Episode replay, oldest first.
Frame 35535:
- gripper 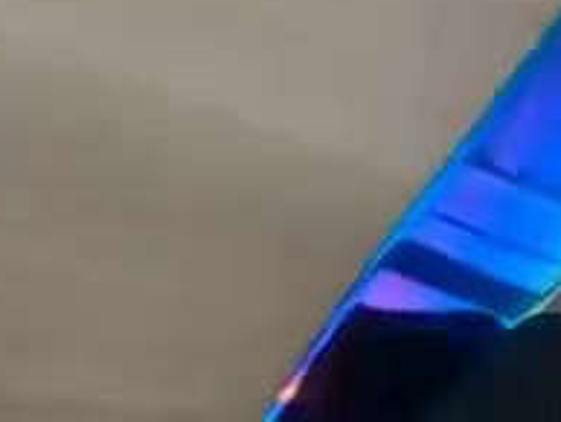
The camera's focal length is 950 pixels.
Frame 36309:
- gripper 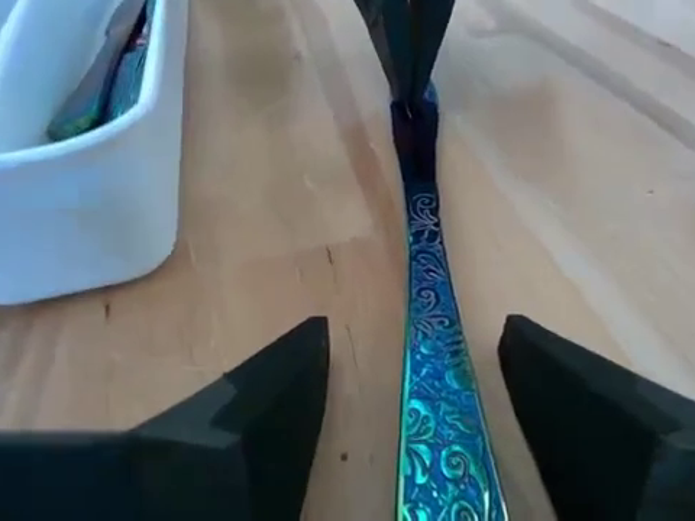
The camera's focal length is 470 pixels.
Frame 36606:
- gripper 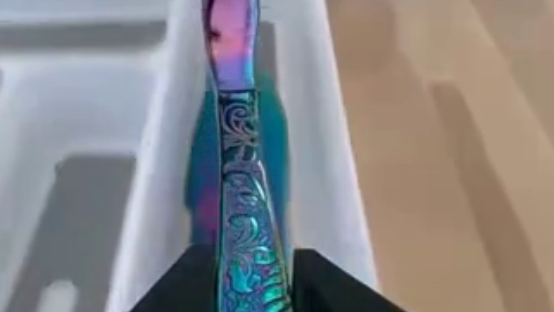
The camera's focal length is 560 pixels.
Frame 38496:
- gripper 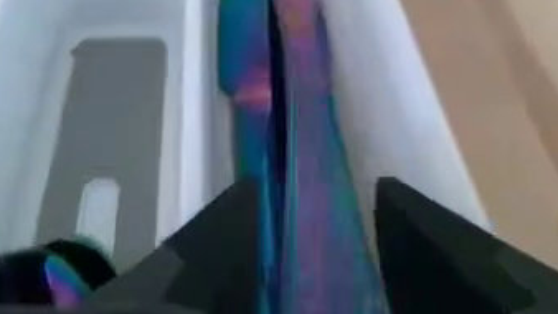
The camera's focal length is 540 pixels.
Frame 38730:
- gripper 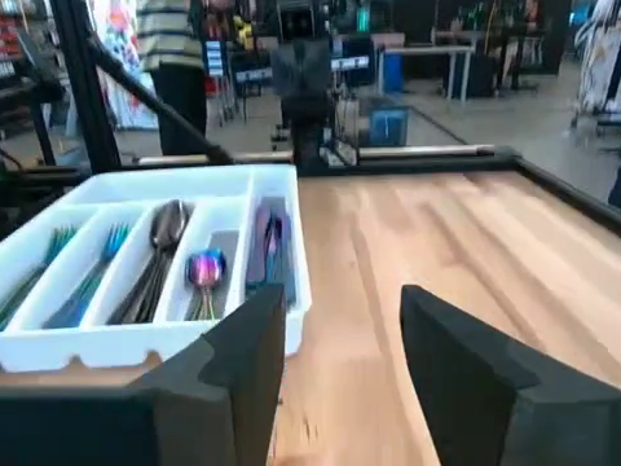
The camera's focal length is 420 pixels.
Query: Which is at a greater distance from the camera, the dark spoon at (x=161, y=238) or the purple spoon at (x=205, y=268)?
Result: dark spoon
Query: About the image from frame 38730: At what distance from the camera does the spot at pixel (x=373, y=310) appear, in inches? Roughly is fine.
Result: 15
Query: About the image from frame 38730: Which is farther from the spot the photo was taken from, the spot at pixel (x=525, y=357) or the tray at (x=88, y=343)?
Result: tray at (x=88, y=343)
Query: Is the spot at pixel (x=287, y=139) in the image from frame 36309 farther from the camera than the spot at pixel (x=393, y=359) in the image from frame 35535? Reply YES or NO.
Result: YES
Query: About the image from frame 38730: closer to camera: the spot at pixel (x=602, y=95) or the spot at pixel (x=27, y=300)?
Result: spot at pixel (x=27, y=300)
